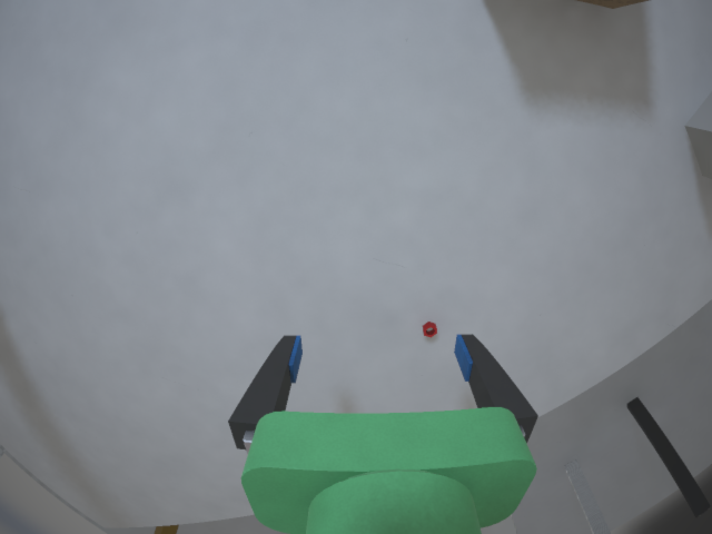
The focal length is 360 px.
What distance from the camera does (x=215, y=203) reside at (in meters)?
0.212

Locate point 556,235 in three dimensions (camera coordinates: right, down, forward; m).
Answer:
(0.139, -0.022, 0.223)

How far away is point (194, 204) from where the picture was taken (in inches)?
8.35

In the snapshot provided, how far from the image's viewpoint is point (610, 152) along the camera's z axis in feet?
0.644

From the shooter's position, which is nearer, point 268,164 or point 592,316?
point 268,164

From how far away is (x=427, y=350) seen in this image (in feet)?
0.859

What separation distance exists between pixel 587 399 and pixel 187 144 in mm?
1901

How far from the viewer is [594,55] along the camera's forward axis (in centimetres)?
16.9

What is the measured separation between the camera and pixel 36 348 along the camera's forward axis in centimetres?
27.0

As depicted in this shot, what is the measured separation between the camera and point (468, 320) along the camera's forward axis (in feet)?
0.823

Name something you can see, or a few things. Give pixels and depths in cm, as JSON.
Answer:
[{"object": "nut", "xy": [429, 332], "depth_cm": 25.2}]

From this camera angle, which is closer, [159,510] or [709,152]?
[709,152]

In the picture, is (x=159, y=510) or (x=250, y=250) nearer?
(x=250, y=250)

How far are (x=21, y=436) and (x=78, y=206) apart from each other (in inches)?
19.02

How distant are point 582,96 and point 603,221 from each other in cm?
9.1

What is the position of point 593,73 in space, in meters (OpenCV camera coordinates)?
(0.153, -0.124, 0.174)

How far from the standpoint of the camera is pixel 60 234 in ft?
0.714

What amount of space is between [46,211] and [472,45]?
324 millimetres
